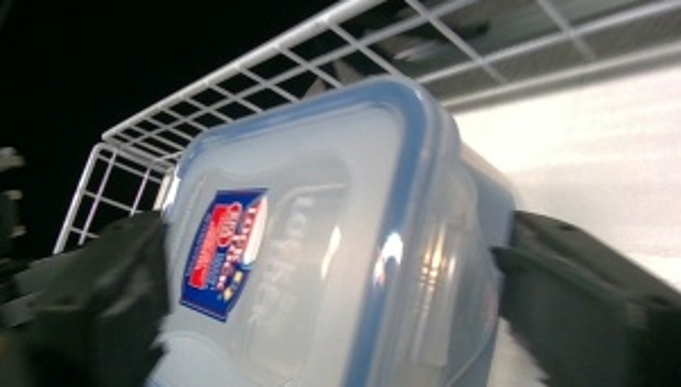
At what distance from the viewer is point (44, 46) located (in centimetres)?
48.5

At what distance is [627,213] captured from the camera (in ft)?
0.50

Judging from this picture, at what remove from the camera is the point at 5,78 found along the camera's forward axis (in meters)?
0.48

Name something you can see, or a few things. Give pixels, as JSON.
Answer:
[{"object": "container", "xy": [324, 284]}]

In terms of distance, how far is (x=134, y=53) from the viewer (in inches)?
20.18

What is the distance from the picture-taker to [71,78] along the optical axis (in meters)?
0.50

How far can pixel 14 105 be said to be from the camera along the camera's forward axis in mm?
481
